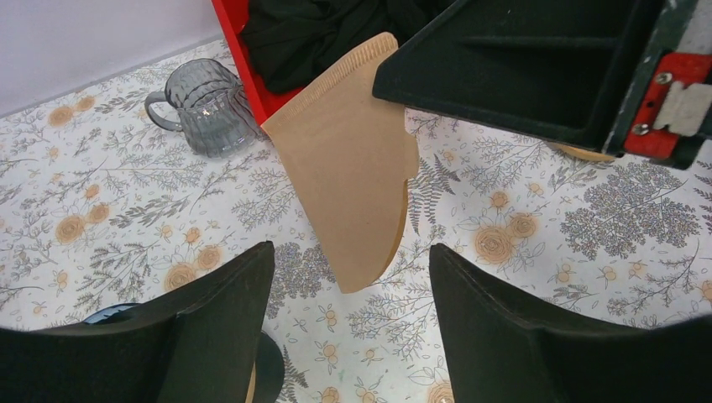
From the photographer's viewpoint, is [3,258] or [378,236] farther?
[3,258]

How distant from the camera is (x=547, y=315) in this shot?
78 millimetres

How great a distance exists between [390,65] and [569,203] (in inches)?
14.44

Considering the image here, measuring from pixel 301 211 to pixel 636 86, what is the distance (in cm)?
39.3

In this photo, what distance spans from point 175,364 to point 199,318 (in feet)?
0.04

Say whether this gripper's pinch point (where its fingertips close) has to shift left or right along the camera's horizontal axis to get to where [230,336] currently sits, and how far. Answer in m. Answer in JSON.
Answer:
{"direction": "left", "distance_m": 0.033}

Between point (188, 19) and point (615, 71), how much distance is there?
63.4cm

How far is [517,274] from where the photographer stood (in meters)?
0.39

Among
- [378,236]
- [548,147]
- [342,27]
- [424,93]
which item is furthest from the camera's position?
[342,27]

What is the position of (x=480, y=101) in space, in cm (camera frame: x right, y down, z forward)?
(3.9, -3.3, 11.4)

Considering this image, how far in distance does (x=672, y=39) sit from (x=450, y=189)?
0.37 m

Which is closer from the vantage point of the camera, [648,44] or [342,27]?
[648,44]

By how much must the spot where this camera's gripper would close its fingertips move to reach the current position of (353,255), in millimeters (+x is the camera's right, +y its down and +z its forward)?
(0, 8, 41)

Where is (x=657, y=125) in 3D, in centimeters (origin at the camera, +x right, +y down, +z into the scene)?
(5.9, -1.6, 7.1)

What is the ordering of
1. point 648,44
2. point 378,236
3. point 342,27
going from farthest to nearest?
point 342,27 → point 378,236 → point 648,44

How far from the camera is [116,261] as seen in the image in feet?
1.46

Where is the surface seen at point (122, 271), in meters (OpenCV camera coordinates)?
(-0.289, 0.081, 0.439)

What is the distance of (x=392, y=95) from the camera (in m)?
0.13

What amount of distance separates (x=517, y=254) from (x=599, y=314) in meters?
0.10

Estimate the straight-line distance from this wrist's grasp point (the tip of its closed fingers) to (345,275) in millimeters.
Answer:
58

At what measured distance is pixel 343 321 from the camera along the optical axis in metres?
0.39

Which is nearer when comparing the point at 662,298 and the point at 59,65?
the point at 662,298

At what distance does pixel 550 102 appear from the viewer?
102mm

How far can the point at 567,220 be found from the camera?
405mm

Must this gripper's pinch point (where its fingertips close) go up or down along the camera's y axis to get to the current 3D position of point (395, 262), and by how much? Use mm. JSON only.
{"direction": "down", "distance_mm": 45}

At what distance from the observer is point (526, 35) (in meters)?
0.10

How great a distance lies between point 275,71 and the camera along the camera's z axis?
0.48m
